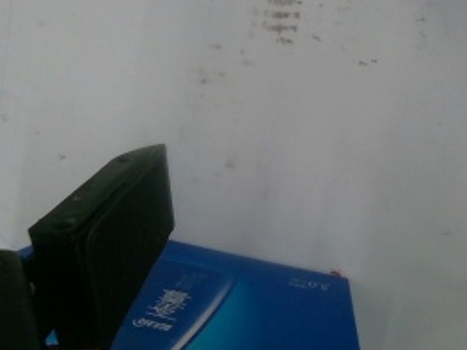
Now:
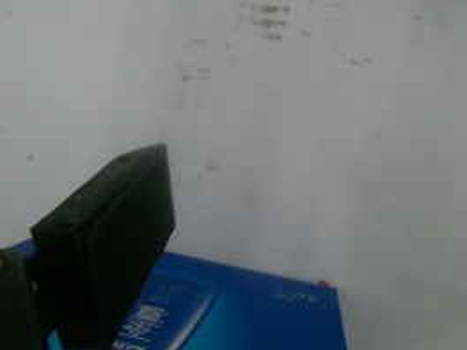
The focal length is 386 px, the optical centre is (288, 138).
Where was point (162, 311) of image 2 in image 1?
[186, 295]
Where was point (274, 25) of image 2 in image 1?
[285, 30]
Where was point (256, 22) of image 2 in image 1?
[268, 27]
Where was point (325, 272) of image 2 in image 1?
[338, 263]
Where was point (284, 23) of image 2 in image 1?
[295, 28]
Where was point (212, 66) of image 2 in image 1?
[228, 70]
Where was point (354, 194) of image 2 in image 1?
[363, 188]
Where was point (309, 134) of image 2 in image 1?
[320, 132]
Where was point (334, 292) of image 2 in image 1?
[346, 281]
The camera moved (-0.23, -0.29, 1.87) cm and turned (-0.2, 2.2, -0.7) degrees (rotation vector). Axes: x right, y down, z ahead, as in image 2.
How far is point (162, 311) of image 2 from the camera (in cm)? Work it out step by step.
Same point in image 1: (186, 295)
Lens distortion: small
Corrected for the turn = (186, 295) rotated by (0.2, -2.2, 0.7) degrees = (168, 294)
Disparity in y = 294 - 311 = -17 px
Pixels from centre = 294 - 138 = 156 px
Depth = (focal length · move down - pixels from centre · move ahead) / disparity = (386 · (-0.29) - 156 · 1.87) / (-17) = (-111.94 - 291.72) / (-17) = -403.66 / (-17) = 23.7 cm
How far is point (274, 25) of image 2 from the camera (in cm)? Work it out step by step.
Same point in image 1: (285, 30)
Lens distortion: small
Corrected for the turn = (285, 30) rotated by (0.2, -2.2, 0.7) degrees = (271, 28)
Disparity in x = 271 - 274 = -3 px, too small to triangulate
Depth by eye ≈ 30.5 cm
